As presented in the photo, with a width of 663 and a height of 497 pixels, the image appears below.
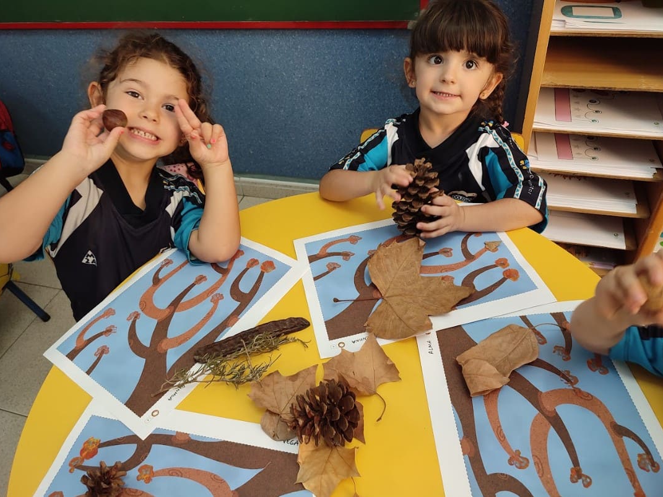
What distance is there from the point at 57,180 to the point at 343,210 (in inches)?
22.9

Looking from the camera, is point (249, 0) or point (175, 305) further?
point (249, 0)

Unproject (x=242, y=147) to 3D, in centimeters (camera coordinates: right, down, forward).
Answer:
(-43, -49, 218)

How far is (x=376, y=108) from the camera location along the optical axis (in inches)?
73.0

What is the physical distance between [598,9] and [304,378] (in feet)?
4.09

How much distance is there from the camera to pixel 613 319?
0.61 m

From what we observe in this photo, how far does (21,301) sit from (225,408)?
1546 millimetres

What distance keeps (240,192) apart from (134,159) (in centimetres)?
132

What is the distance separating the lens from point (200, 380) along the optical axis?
2.35ft

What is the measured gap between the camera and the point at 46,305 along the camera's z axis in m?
1.87

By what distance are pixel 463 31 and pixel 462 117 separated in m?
0.21

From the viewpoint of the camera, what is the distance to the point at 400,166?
37.8 inches

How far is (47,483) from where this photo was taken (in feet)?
2.02

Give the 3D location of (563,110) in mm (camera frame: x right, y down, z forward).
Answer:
(720, -428, 1385)

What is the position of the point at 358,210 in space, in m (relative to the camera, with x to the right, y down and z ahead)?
(0.06, -0.09, 1.05)

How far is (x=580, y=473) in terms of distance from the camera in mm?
579

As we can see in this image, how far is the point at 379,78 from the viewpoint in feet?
5.76

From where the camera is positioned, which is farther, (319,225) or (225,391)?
(319,225)

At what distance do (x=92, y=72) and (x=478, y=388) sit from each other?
4.59ft

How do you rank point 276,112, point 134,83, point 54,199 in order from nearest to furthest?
point 54,199 < point 134,83 < point 276,112

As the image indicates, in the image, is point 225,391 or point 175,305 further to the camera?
point 175,305

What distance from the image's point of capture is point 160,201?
106cm

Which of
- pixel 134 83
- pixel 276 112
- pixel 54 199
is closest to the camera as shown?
pixel 54 199
